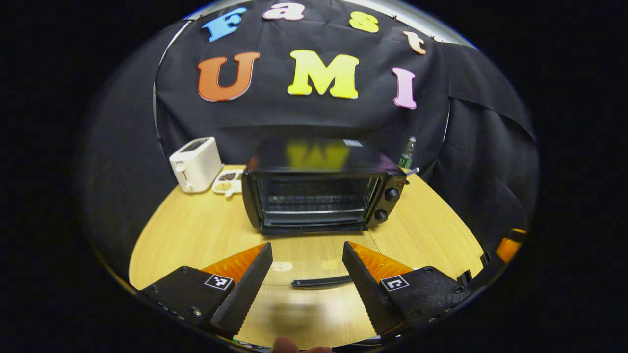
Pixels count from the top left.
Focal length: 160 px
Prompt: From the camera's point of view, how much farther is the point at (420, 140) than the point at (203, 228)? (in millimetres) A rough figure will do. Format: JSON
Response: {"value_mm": 428}

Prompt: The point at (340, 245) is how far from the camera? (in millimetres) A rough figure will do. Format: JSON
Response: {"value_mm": 324}

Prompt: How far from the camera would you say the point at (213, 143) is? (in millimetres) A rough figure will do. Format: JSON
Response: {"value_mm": 494}

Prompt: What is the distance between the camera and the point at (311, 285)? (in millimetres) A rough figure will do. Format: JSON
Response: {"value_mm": 227}

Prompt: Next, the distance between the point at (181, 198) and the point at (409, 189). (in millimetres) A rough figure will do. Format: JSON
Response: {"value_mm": 841}

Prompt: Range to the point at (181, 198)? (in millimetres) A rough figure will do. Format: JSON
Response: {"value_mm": 389}

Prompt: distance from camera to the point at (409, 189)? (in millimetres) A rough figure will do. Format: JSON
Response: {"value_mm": 535}

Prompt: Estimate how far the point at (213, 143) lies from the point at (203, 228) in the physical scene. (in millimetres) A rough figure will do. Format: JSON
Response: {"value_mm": 360}

